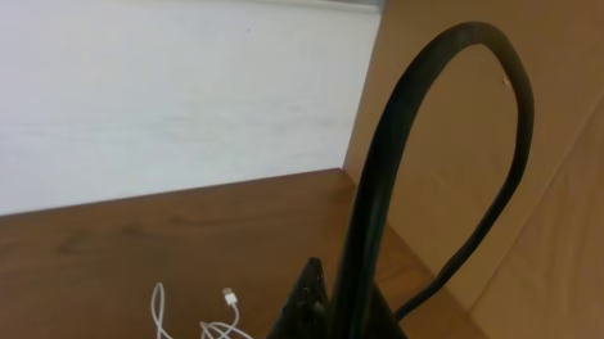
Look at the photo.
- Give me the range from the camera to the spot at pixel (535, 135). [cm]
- Approximately 53.8 centimetres
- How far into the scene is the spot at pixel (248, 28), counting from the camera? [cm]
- Approximately 66.8 centimetres
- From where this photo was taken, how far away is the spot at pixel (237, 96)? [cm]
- Approximately 73.2 centimetres
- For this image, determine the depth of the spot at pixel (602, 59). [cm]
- Approximately 45.3 centimetres
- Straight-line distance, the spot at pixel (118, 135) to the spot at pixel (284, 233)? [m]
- Approximately 0.324 metres
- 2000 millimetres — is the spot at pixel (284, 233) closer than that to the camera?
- Yep
